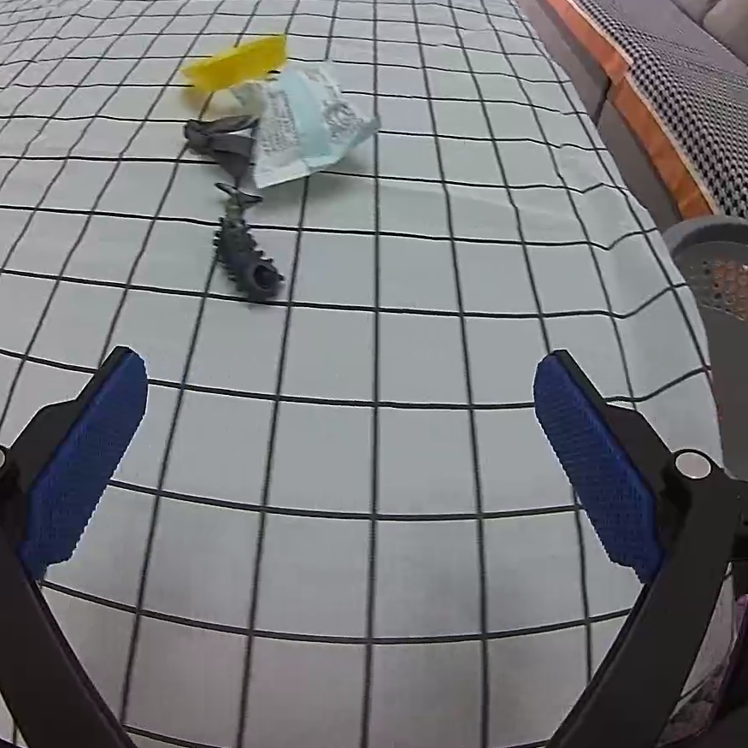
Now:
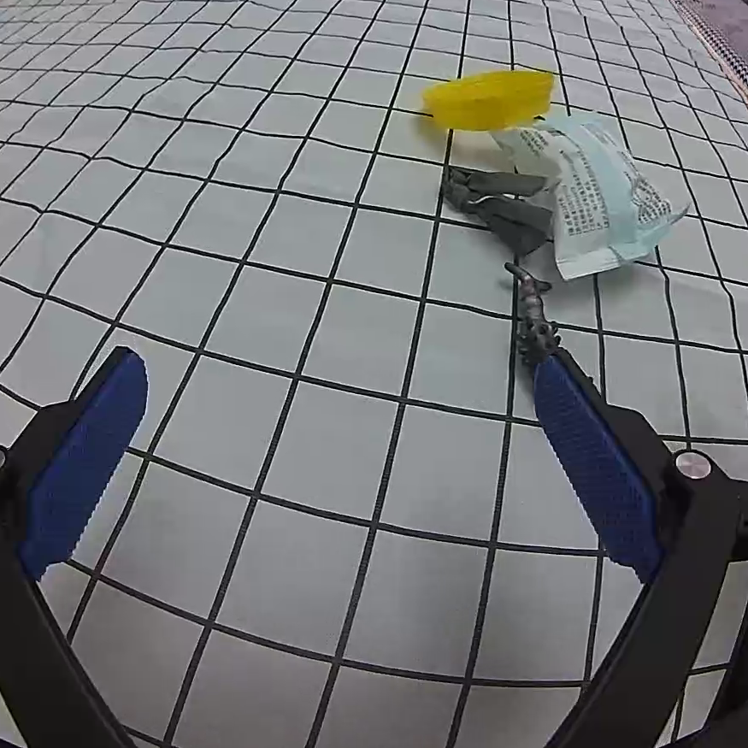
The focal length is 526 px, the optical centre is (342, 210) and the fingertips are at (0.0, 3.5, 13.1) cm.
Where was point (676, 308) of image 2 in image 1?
[383, 206]
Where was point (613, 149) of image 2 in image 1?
[321, 84]
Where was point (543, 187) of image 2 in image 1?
[248, 122]
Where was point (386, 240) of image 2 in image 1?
[137, 181]
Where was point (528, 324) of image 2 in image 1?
[222, 223]
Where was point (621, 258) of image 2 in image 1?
[311, 167]
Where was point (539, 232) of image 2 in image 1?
[243, 156]
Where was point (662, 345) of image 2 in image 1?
[361, 236]
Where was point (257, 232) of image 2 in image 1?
[48, 190]
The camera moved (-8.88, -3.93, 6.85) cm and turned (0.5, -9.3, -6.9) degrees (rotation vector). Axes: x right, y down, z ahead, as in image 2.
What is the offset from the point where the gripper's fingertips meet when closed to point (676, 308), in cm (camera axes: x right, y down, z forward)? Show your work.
Same point in image 1: (383, 206)
Lens distortion: too large to triangulate
Estimated depth ≈ 20.7 cm
Right of the camera ≈ 15.6 cm
Down from the camera ≈ 4.5 cm
Offset = (right, down, depth) - fingertips = (15.6, 4.5, 20.7) - (0.0, 3.5, 13.1) = (15.6, 1.0, 7.6) cm
Would the fingertips close on that exact spot? no
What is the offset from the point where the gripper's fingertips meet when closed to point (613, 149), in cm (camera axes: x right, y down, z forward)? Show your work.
Same point in image 1: (321, 84)
Lens distortion: too large to triangulate
Estimated depth ≈ 23.4 cm
Right of the camera ≈ 13.4 cm
Down from the camera ≈ -3.1 cm
Offset = (right, down, depth) - fingertips = (13.4, -3.1, 23.4) - (0.0, 3.5, 13.1) = (13.4, -6.6, 10.3) cm
Would the fingertips close on that exact spot? no
